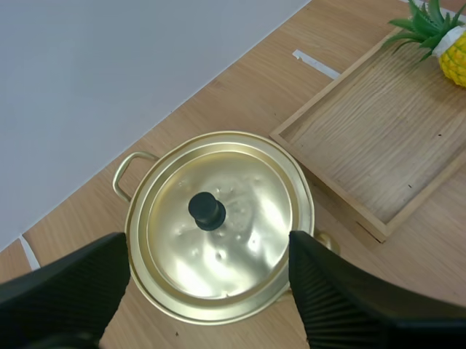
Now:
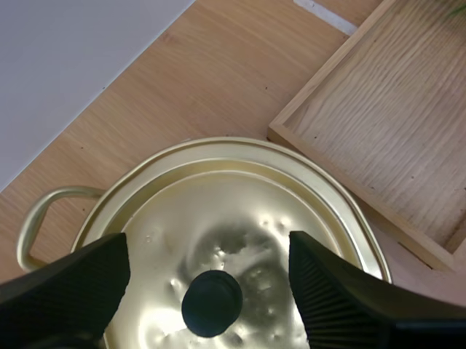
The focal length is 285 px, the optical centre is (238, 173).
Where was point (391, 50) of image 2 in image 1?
[364, 91]
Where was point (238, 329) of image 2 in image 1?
[221, 233]
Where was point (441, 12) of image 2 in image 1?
[404, 67]
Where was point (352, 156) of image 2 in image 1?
[327, 159]
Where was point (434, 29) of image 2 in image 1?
[398, 78]
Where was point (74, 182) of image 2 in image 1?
[144, 167]
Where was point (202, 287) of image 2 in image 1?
[201, 196]
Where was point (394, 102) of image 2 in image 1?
[362, 125]
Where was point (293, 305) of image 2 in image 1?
[256, 224]
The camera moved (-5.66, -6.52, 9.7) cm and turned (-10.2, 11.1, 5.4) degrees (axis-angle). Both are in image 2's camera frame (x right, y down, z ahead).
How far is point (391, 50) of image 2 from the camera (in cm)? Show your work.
In image 1: (364, 91)
Lens distortion: small
Without the rotation = (364, 91) rotated by (10.2, -11.1, -5.4) degrees = (298, 30)
Parallax in x = 298 − 391 = -93 px
Pixels from centre = 298 − 238 = 60 px
Depth = (focal length × move right − pixels from centre × move ahead) ÷ parallax = (285 × (-5.66) − 60 × 9.7) ÷ (-93) = (-1613.1 − 582) ÷ (-93) = -2195.1 ÷ (-93) = 23.6 cm
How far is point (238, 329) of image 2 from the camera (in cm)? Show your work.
In image 1: (221, 233)
Lens distortion: small
Without the rotation = (221, 233) rotated by (10.2, -11.1, -5.4) degrees = (169, 186)
Parallax in y = 186 − 329 = -143 px
Pixels from centre = 186 − 173 = 13 px
Depth = (focal length × move down − pixels from centre × move ahead) ÷ parallax = (285 × (-6.52) − 13 × 9.7) ÷ (-143) = (-1858.2 − 126.1) ÷ (-143) = -1984.3 ÷ (-143) = 13.9 cm
